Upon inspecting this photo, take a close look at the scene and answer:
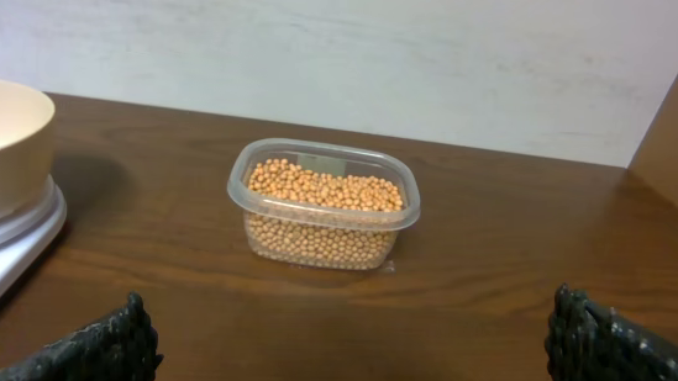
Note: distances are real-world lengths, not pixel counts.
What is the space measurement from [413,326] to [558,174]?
0.42m

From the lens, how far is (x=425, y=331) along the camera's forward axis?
1.015 feet

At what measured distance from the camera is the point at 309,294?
0.33 meters

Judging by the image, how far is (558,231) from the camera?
46.4cm

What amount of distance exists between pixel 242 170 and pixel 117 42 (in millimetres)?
346

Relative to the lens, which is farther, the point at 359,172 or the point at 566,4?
the point at 566,4

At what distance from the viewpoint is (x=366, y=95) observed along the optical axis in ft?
1.94

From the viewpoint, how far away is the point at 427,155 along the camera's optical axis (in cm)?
58.6

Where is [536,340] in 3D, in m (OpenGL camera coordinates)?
(0.158, -0.120, -0.316)

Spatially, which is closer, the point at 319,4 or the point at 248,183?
the point at 248,183

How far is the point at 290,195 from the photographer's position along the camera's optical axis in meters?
0.35

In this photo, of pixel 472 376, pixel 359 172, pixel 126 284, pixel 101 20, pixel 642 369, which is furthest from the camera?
pixel 101 20

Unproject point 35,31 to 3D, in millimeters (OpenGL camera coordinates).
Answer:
(-398, 209, -526)

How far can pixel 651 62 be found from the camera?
0.58 m

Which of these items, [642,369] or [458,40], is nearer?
[642,369]

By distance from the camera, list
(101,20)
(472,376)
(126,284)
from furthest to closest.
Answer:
(101,20) > (126,284) > (472,376)

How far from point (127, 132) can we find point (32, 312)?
29.2cm

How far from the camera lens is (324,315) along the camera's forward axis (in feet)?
1.01

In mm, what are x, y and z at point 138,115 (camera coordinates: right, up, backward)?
(-278, 105, -558)

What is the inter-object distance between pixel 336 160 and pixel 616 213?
1.296ft

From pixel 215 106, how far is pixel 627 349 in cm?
59.2

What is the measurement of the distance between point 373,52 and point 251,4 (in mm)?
174

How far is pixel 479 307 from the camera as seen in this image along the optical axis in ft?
1.11
